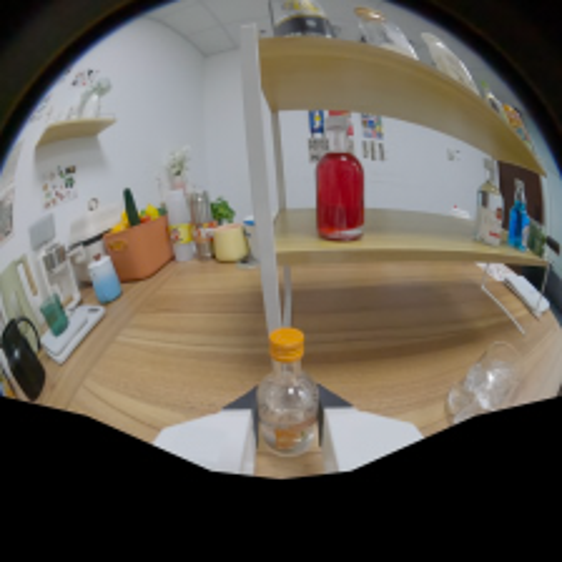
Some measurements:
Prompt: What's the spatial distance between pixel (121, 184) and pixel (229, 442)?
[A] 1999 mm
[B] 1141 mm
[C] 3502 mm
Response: B

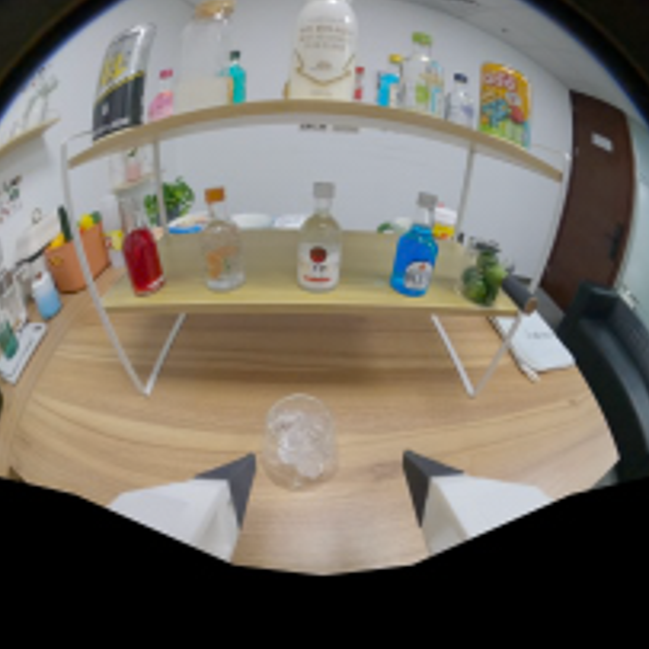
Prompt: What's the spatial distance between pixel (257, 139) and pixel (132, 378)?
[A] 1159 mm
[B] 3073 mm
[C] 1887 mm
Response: C

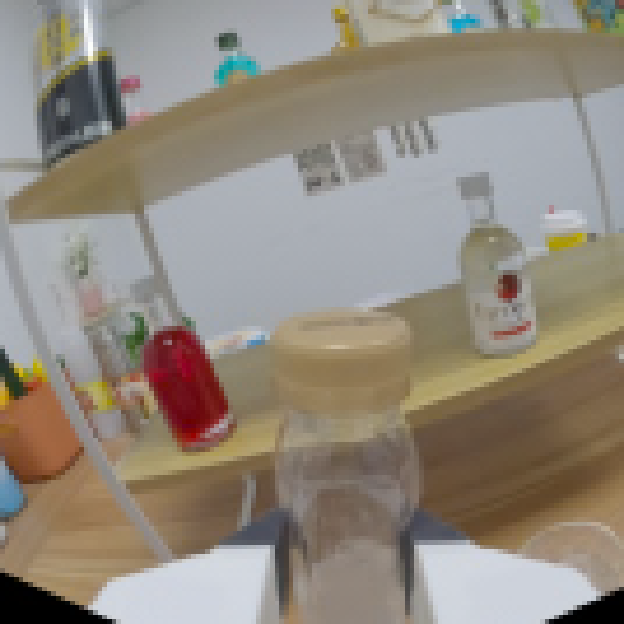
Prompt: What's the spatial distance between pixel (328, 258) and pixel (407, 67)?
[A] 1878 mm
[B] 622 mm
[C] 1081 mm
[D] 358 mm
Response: A

